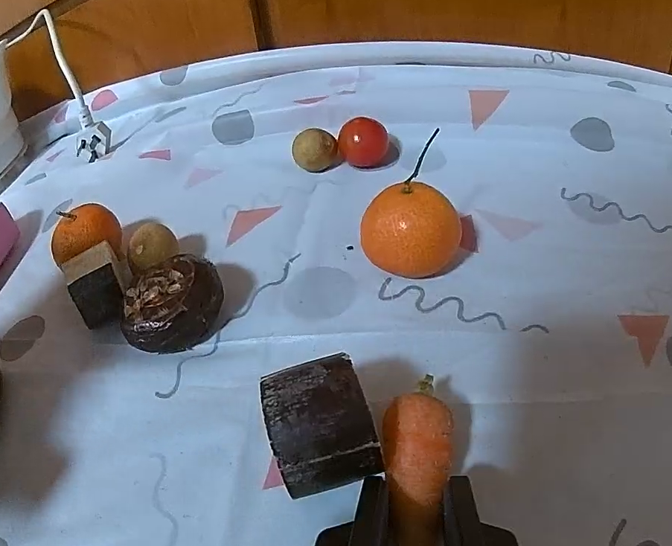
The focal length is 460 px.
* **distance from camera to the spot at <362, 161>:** 0.256 m
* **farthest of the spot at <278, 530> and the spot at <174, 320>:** The spot at <174, 320>
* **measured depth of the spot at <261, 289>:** 0.195 m
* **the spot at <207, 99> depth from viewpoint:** 0.393 m
